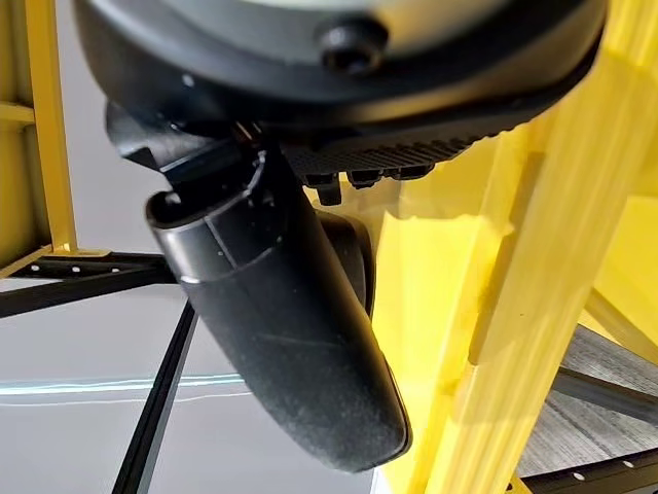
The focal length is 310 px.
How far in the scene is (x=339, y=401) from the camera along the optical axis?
0.066 metres

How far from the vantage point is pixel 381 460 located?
0.075 metres

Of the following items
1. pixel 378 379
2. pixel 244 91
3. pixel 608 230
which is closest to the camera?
pixel 244 91

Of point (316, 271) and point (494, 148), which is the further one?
point (494, 148)

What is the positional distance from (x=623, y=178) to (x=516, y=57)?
0.082m

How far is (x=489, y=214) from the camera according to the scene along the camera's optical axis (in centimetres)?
11.3

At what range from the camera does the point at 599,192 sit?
10.0 cm

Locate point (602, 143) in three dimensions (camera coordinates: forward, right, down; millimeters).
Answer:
(96, 84, -34)

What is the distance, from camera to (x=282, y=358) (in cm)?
6.2

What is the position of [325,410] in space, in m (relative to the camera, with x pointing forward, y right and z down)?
(0.066, -0.001, 0.033)

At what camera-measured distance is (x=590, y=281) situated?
11.0 centimetres

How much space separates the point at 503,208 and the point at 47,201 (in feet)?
2.068

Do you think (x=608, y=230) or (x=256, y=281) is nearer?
(x=256, y=281)

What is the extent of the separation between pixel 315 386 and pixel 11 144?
589mm

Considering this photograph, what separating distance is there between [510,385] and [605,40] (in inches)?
4.70

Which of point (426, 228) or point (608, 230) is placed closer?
point (608, 230)

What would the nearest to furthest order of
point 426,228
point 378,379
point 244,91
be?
point 244,91, point 378,379, point 426,228

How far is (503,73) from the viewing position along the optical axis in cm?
5.2

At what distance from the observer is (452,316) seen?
0.130 meters

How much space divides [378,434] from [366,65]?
75 millimetres

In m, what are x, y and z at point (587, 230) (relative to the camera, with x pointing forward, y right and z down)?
(0.105, 0.087, -0.008)

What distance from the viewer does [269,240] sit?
0.057m

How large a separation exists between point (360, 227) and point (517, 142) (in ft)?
0.480
